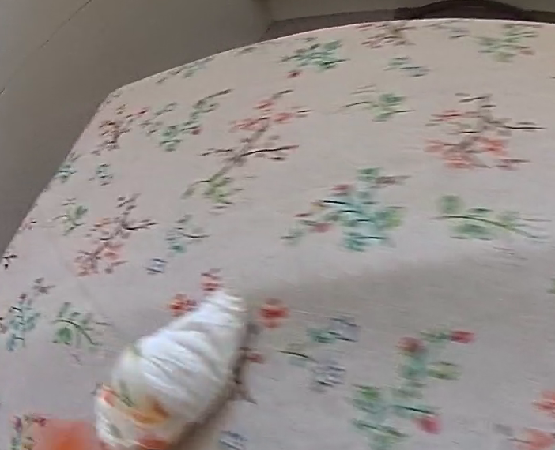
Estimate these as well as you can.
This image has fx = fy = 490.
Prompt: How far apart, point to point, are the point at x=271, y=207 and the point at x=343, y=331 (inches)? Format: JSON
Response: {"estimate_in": 2.8}

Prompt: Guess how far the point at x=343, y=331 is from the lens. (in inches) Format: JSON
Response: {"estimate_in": 7.1}

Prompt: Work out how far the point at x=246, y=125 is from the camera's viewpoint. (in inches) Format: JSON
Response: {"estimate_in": 10.8}

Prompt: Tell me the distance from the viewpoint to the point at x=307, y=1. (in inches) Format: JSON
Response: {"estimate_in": 34.5}

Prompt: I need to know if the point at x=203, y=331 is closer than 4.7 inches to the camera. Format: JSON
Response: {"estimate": false}

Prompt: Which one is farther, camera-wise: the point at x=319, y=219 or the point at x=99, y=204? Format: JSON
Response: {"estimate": "point at x=99, y=204"}

